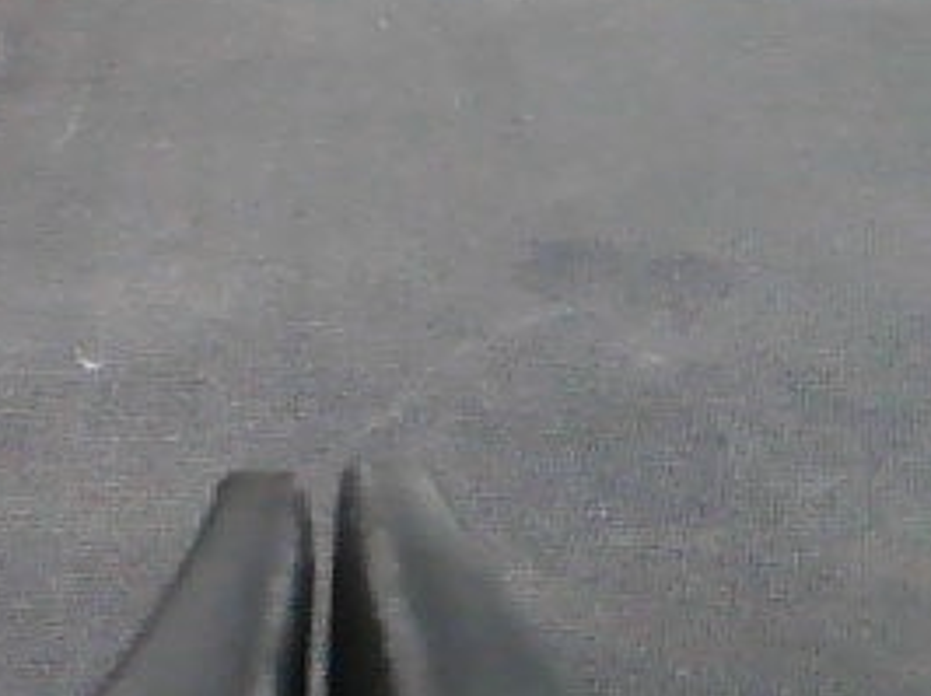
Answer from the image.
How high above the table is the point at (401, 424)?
Its height is 0.0 cm.
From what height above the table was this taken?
It's 24.8 cm up.
